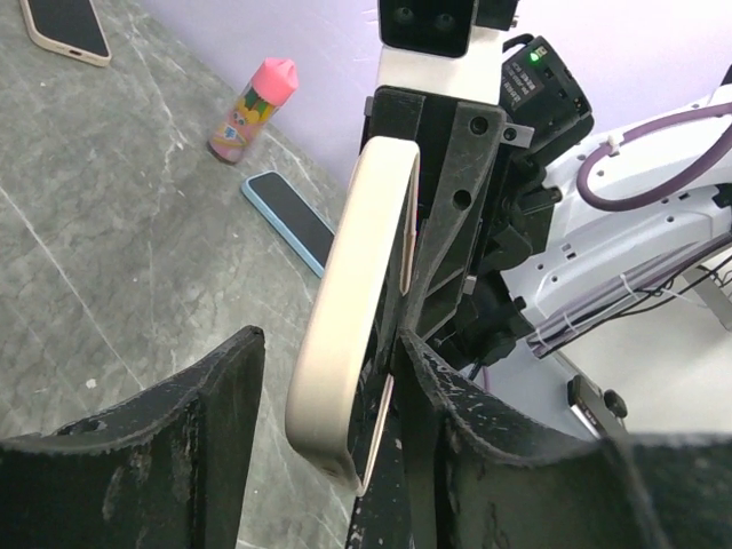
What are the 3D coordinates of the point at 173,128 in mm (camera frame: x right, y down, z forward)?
(-213, -161, 538)

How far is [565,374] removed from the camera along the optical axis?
35.57 inches

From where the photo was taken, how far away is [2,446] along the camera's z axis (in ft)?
0.130

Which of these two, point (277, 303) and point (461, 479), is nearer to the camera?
point (461, 479)

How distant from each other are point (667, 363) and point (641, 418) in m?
0.192

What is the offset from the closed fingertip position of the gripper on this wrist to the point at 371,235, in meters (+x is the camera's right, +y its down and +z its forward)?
(0.012, -0.026, -0.049)

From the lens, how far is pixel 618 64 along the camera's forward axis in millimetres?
646

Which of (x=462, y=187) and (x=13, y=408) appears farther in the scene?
(x=13, y=408)

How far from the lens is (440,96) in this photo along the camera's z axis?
223mm

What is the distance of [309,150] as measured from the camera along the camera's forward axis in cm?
77.0

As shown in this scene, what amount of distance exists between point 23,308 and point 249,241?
0.232m

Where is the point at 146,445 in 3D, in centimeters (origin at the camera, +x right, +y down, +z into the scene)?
(-2.9, 2.3, 6.4)

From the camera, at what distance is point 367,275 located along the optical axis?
0.315 ft

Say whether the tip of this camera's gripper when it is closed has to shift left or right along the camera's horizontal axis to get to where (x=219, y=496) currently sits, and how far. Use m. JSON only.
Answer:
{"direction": "left", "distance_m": 0.018}

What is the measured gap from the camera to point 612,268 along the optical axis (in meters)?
0.459

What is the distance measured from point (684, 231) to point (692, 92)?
13.14 inches

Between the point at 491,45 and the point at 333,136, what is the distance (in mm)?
550

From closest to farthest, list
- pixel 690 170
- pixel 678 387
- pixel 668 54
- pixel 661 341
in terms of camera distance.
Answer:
pixel 690 170, pixel 668 54, pixel 661 341, pixel 678 387

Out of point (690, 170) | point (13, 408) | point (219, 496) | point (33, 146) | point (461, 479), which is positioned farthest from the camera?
point (33, 146)

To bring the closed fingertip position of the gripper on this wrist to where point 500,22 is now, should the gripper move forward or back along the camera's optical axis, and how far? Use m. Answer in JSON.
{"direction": "forward", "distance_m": 0.069}

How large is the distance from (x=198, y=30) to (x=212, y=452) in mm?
756

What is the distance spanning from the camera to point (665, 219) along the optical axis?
0.437 m

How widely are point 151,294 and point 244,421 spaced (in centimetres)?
30.7

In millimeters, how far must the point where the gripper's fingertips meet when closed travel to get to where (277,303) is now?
347

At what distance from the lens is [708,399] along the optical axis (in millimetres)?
1161

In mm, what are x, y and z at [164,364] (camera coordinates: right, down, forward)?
(-150, 67, 362)
